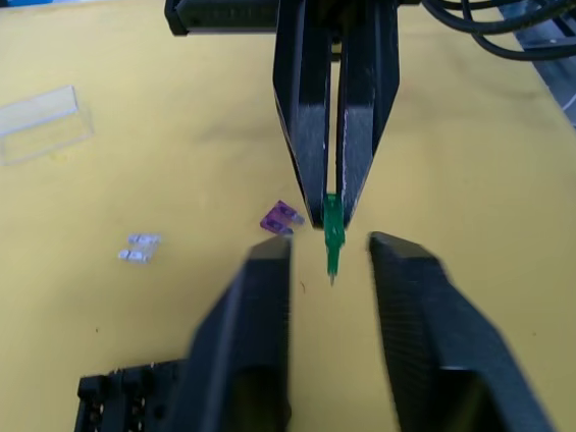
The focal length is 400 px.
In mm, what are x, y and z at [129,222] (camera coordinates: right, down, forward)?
(-92, 4, 232)

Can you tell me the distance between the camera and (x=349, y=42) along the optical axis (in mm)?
109

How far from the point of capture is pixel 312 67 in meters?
0.107

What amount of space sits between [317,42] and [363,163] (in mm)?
39

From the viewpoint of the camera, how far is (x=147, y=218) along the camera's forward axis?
23.3cm

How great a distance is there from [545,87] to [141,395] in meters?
0.306

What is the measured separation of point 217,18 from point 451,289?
0.138 metres

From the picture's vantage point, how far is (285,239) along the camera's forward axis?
0.089 metres

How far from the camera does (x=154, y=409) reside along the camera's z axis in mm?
141

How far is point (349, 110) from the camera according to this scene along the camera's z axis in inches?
4.03

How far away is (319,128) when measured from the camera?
0.333 ft

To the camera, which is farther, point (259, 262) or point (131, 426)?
point (131, 426)

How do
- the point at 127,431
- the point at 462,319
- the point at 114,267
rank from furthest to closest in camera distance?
the point at 114,267 → the point at 127,431 → the point at 462,319

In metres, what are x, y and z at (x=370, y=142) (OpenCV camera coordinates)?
(0.021, -0.019, 0.101)

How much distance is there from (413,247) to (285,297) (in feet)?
0.105

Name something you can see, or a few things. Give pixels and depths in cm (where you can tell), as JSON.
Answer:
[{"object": "brownish-purple fuse", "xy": [280, 218], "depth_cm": 22.1}, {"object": "transparent rectangular plastic cover", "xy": [36, 122]}, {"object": "tiny green plastic fuse", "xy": [332, 237], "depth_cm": 10.1}, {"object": "pale grey fuse", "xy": [137, 249], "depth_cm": 21.9}]

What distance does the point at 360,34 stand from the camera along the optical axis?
0.110 metres

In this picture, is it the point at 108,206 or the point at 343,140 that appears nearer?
the point at 343,140
